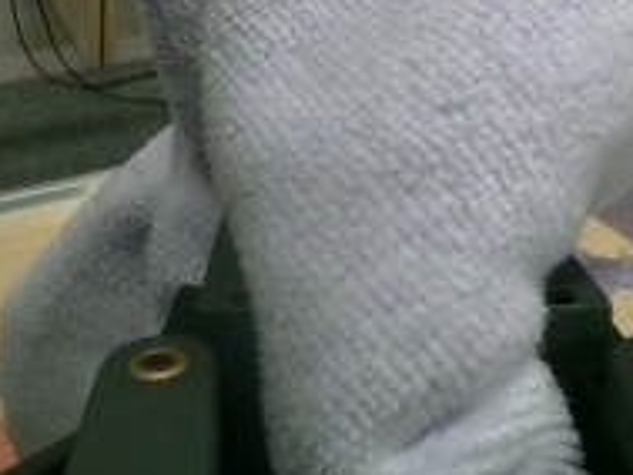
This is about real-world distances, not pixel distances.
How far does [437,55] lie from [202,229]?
0.050 meters

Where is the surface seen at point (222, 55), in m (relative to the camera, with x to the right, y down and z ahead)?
(-0.010, -0.019, 0.075)

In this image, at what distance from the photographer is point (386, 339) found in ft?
0.219

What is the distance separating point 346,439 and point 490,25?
0.134ft

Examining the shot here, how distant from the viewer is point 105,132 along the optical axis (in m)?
1.524

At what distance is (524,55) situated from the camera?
67mm

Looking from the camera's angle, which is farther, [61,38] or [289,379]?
[61,38]

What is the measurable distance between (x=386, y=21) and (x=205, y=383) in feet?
0.128

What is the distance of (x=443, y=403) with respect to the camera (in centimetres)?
6.7

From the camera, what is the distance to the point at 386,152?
6.8cm

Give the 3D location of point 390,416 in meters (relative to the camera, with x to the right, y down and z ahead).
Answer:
(0.007, 0.016, 0.067)

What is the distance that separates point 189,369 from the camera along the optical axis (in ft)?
0.236

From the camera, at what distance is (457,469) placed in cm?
6.8

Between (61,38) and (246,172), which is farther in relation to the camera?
(61,38)

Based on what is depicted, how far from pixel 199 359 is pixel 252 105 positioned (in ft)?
0.085

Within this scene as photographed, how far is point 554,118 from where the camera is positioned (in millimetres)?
67

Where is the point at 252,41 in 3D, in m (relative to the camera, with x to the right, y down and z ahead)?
(-0.006, -0.020, 0.073)

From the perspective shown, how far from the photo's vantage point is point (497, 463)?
69 millimetres

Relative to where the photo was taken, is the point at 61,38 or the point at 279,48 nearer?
the point at 279,48
